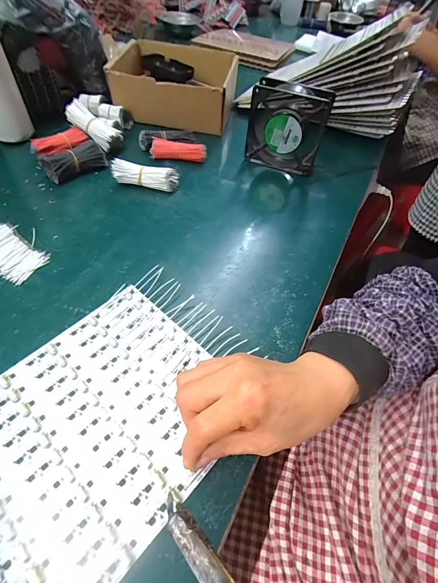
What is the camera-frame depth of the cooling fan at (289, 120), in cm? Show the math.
Edges: (296, 83), (277, 170)
Physical size across the line of sight ≈ 14.6 cm
Apparent size = √((296 − 277)² + (170 − 83)²) = 89 px
Focal length ≈ 300 px
Depth = focal length × physical size ÷ apparent size = 300 × 14.6 ÷ 89 = 49.2 cm
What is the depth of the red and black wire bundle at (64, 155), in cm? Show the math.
Edges: (39, 165), (97, 144)
Physical size across the line of sight ≈ 10.0 cm
Apparent size = √((97 − 39)² + (165 − 144)²) = 62 px
Depth = focal length × physical size ÷ apparent size = 300 × 10.0 ÷ 62 = 48.4 cm
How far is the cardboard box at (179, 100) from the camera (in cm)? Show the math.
Edges: (104, 70), (235, 92)
Physical size across the line of sight ≈ 27.2 cm
Apparent size = √((235 − 104)² + (92 − 70)²) = 133 px
Depth = focal length × physical size ÷ apparent size = 300 × 27.2 ÷ 133 = 61.4 cm
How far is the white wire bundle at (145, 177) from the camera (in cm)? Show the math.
Edges: (110, 169), (179, 182)
Physical size across the line of sight ≈ 11.0 cm
Apparent size = √((179 − 110)² + (182 − 169)²) = 70 px
Depth = focal length × physical size ÷ apparent size = 300 × 11.0 ÷ 70 = 47.1 cm
